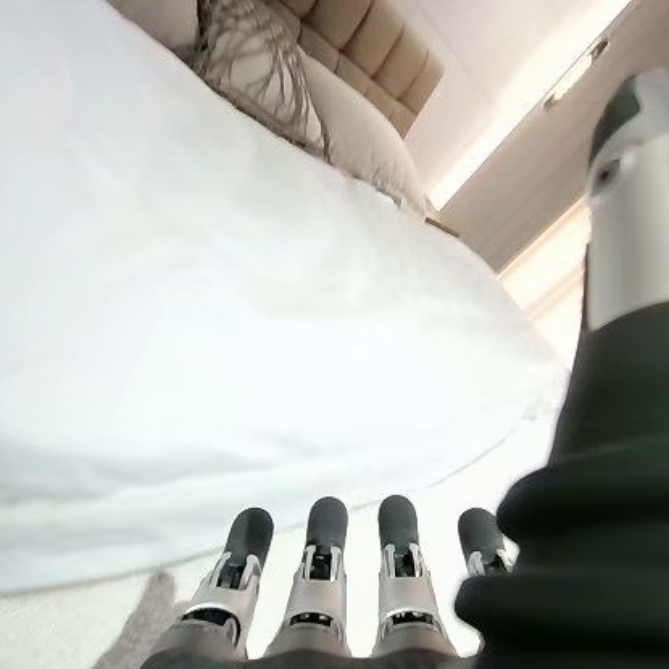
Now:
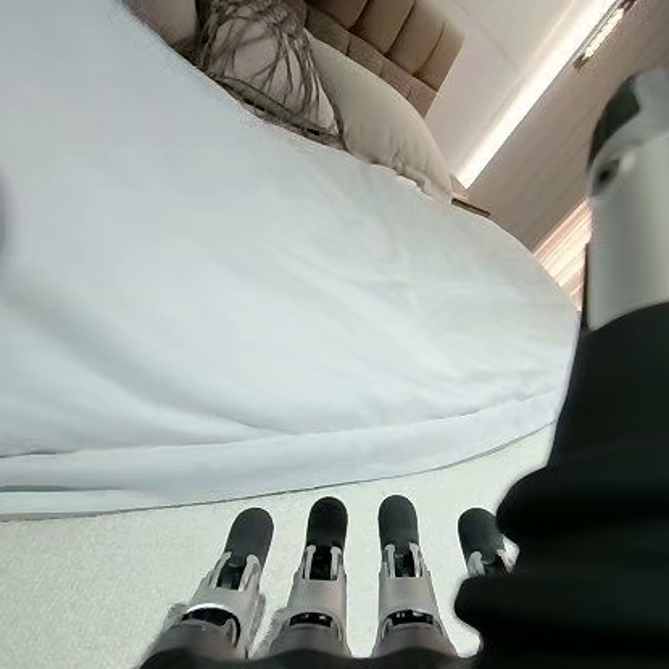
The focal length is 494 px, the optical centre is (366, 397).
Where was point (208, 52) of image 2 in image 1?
[207, 59]
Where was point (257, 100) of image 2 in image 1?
[249, 109]
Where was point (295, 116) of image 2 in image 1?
[285, 128]
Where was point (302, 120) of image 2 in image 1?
[291, 132]
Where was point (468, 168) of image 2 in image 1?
[440, 192]
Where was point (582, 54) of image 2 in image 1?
[552, 95]
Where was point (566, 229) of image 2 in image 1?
[529, 255]
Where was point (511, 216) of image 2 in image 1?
[479, 239]
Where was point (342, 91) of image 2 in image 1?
[330, 107]
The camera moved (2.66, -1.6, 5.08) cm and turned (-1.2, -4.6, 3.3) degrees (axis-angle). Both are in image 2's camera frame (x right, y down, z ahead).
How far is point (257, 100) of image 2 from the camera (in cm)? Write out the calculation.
In image 1: (249, 109)
Lens distortion: small
Corrected for the turn = (249, 109) rotated by (1.2, 4.6, -3.3) degrees = (273, 106)
Disparity in x = 273 - 257 = 16 px
Pixels from centre = 273 - 366 = -93 px
Depth = (focal length × move right - pixels from centre × move ahead) / disparity = (494 × 2.66 - (-93) × 5.08) / 16 = (1314.04 - (-472.44)) / 16 = 1786.48 / 16 = 111.7 cm
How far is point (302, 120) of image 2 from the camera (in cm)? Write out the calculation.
In image 1: (291, 132)
Lens distortion: small
Corrected for the turn = (291, 132) rotated by (1.2, 4.6, -3.3) degrees = (315, 125)
Disparity in x = 315 - 302 = 13 px
Pixels from centre = 315 - 366 = -51 px
Depth = (focal length × move right - pixels from centre × move ahead) / disparity = (494 × 2.66 - (-51) × 5.08) / 13 = (1314.04 - (-259.08)) / 13 = 1573.12 / 13 = 121.0 cm
